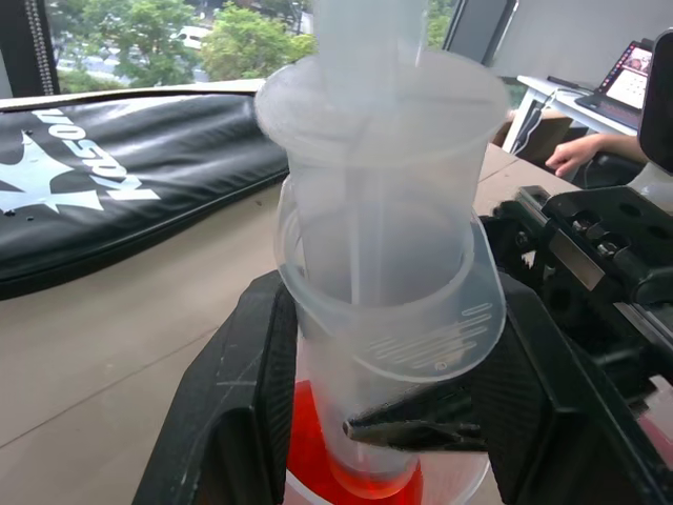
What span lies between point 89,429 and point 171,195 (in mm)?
188

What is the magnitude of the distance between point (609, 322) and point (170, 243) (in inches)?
11.78

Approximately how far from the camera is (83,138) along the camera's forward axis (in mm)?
355

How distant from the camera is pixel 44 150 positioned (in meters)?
0.332

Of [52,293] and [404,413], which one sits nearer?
[404,413]

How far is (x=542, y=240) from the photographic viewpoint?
123mm

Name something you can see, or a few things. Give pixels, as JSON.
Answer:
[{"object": "flange", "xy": [383, 346]}]

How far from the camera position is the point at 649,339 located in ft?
0.321

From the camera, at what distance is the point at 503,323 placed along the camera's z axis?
0.072m

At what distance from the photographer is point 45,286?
0.267 metres

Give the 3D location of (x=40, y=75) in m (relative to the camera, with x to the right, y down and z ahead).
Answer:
(-0.410, -0.248, 0.565)

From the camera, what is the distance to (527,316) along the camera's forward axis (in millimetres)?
74

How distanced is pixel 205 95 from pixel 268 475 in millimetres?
455

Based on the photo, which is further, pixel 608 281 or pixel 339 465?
pixel 339 465

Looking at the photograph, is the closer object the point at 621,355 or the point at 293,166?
the point at 293,166

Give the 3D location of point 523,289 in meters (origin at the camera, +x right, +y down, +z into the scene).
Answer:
(0.039, 0.007, 0.087)

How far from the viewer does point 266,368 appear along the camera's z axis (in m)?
0.065

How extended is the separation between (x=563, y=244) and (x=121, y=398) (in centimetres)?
22.5
